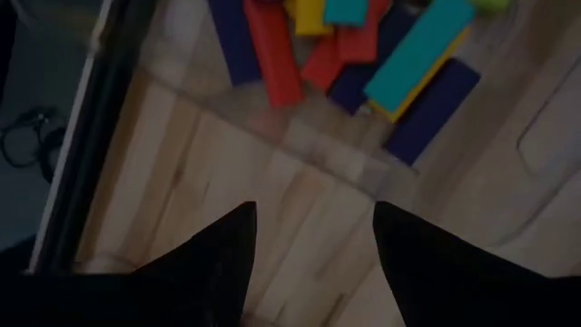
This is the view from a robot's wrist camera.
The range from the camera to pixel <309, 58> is 197 millimeters.
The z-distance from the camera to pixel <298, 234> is 250 millimeters.
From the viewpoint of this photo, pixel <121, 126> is 246 millimeters away.
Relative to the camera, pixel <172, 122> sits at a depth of 240 millimeters.
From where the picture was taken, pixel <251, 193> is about 247 millimeters away.
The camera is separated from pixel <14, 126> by 241 millimeters.
